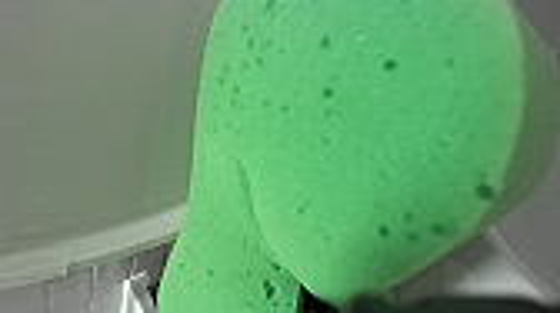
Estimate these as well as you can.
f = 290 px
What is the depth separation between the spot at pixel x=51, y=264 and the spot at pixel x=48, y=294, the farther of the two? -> Approximately 41.5 centimetres.
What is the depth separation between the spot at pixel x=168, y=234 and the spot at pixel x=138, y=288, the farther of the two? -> Approximately 50.4 centimetres.
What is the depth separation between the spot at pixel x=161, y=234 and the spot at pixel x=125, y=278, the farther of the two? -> Approximately 50.6 centimetres.
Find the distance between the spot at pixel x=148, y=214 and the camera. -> Approximately 18.2 centimetres.
